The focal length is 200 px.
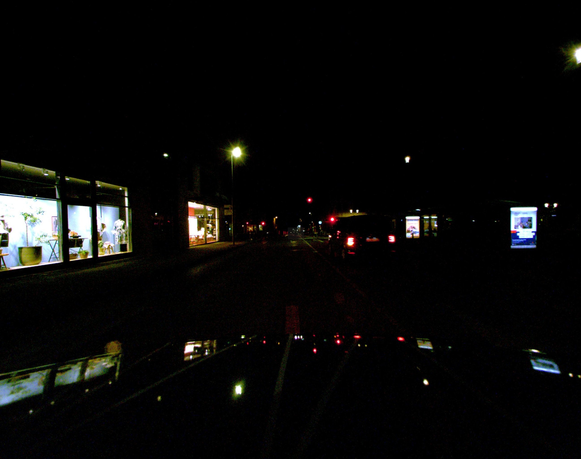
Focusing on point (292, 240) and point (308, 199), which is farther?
point (308, 199)

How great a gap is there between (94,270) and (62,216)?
2.19 metres

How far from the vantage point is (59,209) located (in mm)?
7191

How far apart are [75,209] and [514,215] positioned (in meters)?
19.2

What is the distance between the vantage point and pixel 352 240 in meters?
7.36

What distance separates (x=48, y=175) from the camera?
7416 mm

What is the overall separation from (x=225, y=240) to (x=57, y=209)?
15.9 meters

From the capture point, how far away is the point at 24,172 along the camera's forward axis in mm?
6843

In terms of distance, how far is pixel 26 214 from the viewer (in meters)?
6.98

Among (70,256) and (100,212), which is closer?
(70,256)

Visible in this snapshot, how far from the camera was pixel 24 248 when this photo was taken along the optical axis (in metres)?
6.90

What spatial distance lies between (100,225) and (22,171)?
346 cm

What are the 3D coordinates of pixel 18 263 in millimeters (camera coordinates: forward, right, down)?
(6747, -9050, 1028)

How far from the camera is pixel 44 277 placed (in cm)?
663

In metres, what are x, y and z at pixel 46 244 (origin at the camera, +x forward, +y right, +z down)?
(7.15, -8.57, 0.45)

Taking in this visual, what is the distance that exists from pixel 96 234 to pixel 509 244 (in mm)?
18256

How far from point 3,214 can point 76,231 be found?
83.3 inches

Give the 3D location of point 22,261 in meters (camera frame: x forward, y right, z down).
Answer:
(6.49, -8.56, 0.95)

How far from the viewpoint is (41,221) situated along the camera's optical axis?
7.36 metres

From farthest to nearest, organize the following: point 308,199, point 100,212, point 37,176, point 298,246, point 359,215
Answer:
point 359,215 > point 308,199 > point 298,246 > point 100,212 > point 37,176

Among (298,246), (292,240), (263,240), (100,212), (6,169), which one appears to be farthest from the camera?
(263,240)

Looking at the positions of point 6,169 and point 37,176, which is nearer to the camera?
point 6,169

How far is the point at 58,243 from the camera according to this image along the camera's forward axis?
7.19 m
